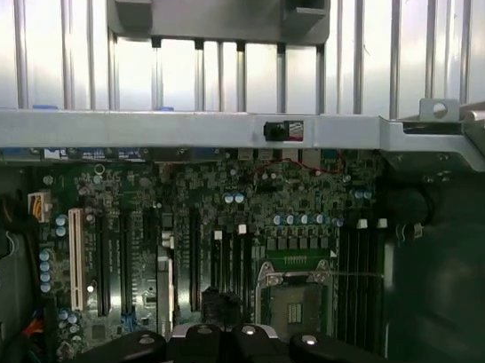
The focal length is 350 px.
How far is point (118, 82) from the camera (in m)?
0.318
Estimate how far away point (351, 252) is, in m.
0.336
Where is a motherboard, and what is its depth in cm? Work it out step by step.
Pixel: (225, 240)
Edge pixels: (40, 262), (340, 235)
Size in pixels = sqrt((340 - 40)^2 + (262 - 235)^2) = 301 px
True size: about 27.4 cm
Distance = focal length * true size / size in pixels = 350 * 27.4 / 301 = 31.9 cm
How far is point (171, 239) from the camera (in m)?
0.244
